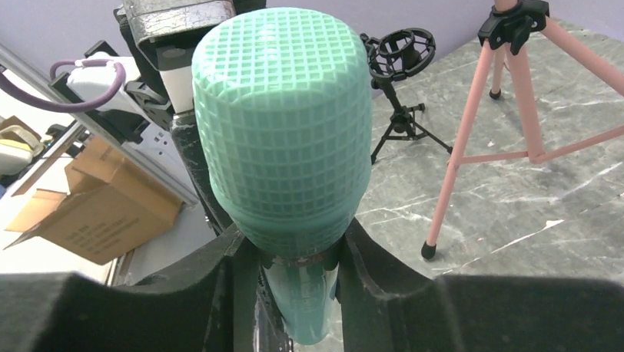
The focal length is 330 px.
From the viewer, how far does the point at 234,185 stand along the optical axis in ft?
0.275

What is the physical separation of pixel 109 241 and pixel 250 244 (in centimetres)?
109.1

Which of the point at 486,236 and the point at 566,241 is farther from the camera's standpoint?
the point at 486,236

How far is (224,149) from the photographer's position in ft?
0.254

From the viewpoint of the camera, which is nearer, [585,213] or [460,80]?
[585,213]

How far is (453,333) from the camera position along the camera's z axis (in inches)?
1.25

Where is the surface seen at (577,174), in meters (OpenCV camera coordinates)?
(0.371, -0.002, 0.460)

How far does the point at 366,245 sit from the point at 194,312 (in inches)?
2.13

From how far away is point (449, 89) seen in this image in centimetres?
71.7

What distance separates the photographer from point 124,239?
100.3cm

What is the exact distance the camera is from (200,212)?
0.953 meters

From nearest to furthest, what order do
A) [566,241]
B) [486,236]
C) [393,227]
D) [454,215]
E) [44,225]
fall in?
[566,241] → [486,236] → [454,215] → [393,227] → [44,225]

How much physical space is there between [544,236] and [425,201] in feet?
0.591

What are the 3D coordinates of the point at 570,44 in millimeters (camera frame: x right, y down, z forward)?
(251, -127, 318)

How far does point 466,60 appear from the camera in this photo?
0.745m

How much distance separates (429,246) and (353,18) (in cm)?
54.2

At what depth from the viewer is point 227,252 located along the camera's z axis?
0.093 metres

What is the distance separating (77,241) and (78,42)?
2.075 ft

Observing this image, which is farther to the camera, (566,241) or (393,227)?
(393,227)

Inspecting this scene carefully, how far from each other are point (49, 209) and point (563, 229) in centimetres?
132.1

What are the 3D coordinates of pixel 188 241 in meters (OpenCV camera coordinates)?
(-0.330, 0.175, 0.892)

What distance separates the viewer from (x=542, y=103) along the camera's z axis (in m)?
0.566

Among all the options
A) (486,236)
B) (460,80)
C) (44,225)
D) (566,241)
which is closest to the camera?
(566,241)
